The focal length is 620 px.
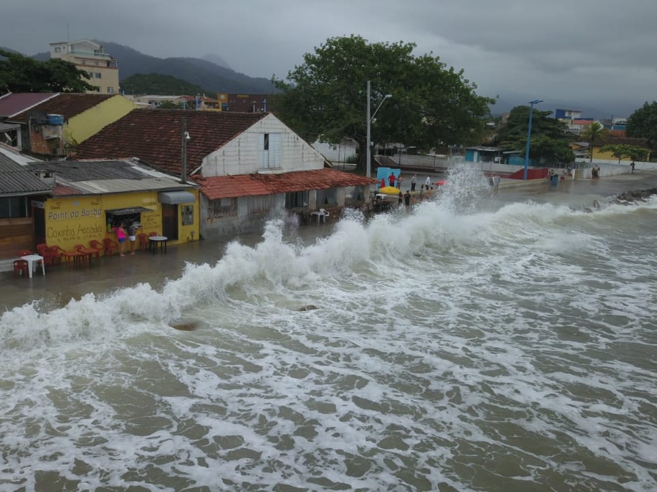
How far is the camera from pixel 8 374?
486 inches

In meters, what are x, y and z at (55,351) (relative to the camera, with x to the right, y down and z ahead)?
(-5.98, 2.32, 13.54)

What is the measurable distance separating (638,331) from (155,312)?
12.8m

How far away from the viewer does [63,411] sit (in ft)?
36.6

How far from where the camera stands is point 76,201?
1934 cm

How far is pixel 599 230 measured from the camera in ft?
108

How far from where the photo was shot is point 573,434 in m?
11.3

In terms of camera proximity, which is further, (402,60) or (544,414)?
(402,60)

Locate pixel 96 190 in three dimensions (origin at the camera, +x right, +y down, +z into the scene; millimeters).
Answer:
(-7468, -1793, 19864)

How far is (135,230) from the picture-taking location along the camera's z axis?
21.3 meters

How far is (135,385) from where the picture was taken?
1224 cm

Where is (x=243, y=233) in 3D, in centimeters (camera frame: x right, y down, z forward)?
(-343, -51, 2520)

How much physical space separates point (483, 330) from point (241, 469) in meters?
8.66

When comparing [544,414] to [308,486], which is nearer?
[308,486]

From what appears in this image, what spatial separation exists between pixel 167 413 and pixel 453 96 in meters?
39.3

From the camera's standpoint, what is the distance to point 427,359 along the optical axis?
14.3 meters

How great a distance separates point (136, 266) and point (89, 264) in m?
1.45

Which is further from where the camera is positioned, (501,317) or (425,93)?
(425,93)

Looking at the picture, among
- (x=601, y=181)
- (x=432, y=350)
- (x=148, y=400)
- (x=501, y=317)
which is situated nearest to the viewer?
(x=148, y=400)

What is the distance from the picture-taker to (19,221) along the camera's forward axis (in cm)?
1842

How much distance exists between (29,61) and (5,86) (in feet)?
10.9

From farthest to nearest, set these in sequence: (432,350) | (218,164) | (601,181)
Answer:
(601,181)
(218,164)
(432,350)

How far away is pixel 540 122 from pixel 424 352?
53686 mm
